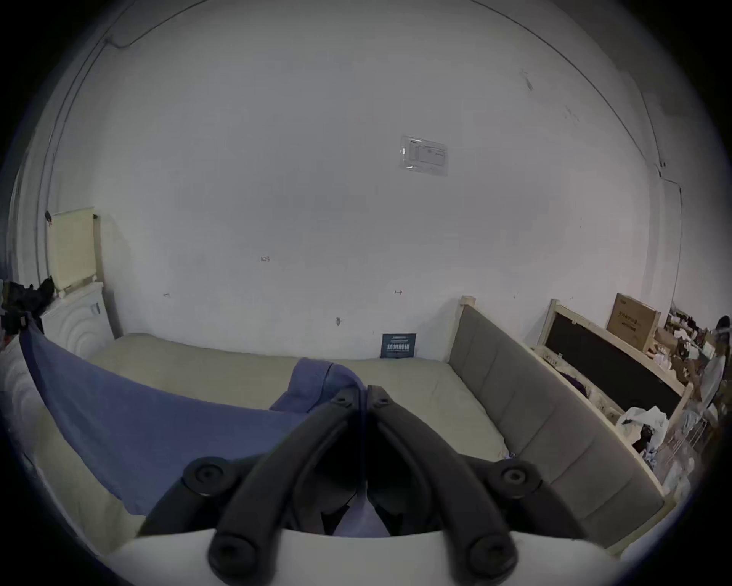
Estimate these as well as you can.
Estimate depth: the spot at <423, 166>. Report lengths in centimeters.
Approximately 83.1 cm
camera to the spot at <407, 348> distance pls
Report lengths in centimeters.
Approximately 109.7 cm
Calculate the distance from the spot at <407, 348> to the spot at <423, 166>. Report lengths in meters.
Approximately 0.886 m
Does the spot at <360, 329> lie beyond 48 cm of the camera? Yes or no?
Yes
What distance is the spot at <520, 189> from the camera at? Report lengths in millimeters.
Approximately 900 mm
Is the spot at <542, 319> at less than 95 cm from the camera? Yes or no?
No
